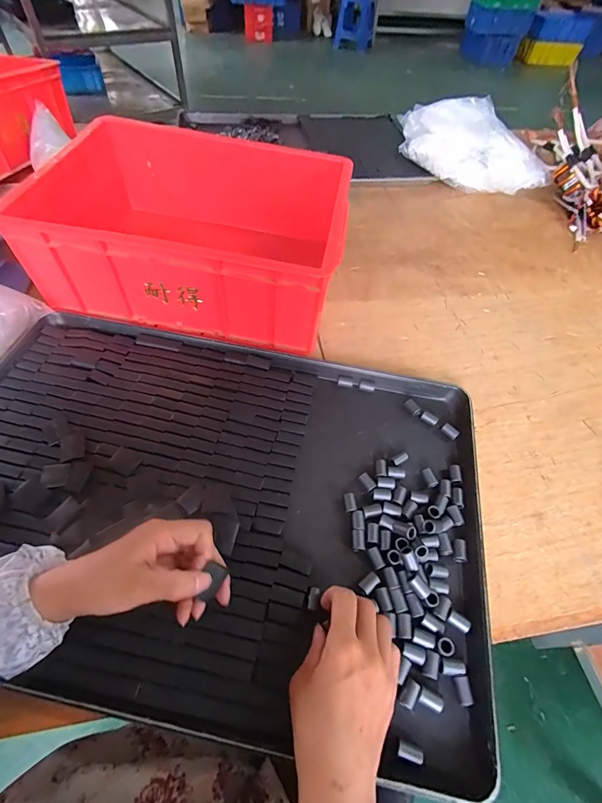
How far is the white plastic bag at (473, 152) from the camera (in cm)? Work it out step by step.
Edges: (400, 153), (535, 154)
Physical size ≈ 32.3 cm
Apparent size = √((535 − 400)² + (154 − 153)²) = 135 px
Focal length ≈ 370 px
Distance = focal length × physical size ÷ apparent size = 370 × 32.3 ÷ 135 = 88.5 cm
